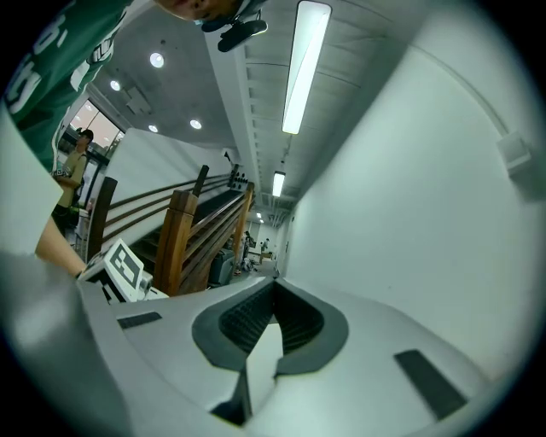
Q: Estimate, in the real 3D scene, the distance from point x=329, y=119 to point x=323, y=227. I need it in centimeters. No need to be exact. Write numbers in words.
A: One hundred twenty-seven centimetres
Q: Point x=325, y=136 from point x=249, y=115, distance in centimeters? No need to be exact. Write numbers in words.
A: One hundred three centimetres
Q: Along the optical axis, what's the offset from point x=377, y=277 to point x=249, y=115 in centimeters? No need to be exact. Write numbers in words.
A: Eighty-seven centimetres
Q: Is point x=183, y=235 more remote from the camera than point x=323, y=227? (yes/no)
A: No
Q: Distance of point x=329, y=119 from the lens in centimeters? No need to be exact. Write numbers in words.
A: One hundred twenty-three centimetres
